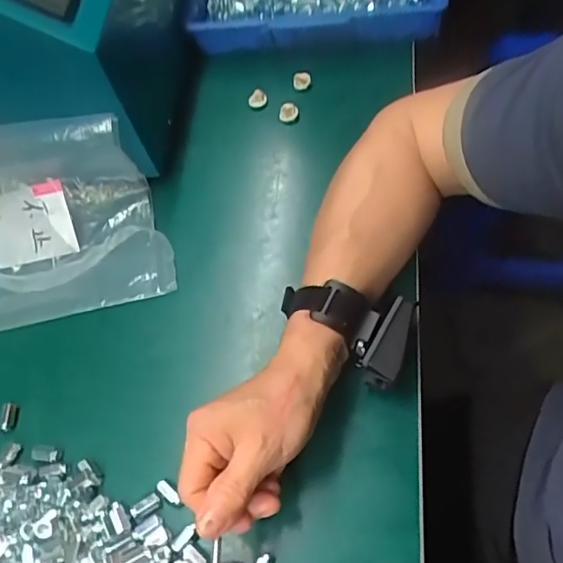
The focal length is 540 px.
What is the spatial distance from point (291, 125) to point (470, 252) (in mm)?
544

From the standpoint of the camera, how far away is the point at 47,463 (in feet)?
1.403

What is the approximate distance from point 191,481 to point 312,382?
0.334ft

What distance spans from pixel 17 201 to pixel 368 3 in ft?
1.421

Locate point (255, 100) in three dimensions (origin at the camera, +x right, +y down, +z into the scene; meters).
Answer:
(-0.028, -0.196, 0.590)

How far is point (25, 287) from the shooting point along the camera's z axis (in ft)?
1.649

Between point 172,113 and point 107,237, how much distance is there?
437 mm

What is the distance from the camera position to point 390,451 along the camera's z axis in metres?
0.408

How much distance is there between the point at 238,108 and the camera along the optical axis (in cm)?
58.6

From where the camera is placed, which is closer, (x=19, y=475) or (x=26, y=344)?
(x=19, y=475)

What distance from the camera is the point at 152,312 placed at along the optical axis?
490mm

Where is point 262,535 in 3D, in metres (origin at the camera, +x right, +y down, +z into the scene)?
(-0.014, 0.182, 0.389)

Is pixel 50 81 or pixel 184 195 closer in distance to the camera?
pixel 50 81

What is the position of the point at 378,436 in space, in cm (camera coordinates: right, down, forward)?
(7.4, 11.8, 41.4)

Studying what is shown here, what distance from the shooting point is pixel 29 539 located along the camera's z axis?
0.389 m

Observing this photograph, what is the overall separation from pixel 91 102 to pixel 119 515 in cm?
36.2

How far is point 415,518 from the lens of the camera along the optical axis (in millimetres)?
384

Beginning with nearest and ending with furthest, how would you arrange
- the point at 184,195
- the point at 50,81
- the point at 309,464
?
the point at 309,464, the point at 50,81, the point at 184,195

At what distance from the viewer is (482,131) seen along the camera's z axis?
1.219ft

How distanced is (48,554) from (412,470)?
0.269 m

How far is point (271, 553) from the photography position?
38.3 centimetres

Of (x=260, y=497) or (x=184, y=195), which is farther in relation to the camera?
(x=184, y=195)

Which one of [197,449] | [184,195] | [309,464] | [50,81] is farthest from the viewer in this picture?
[184,195]
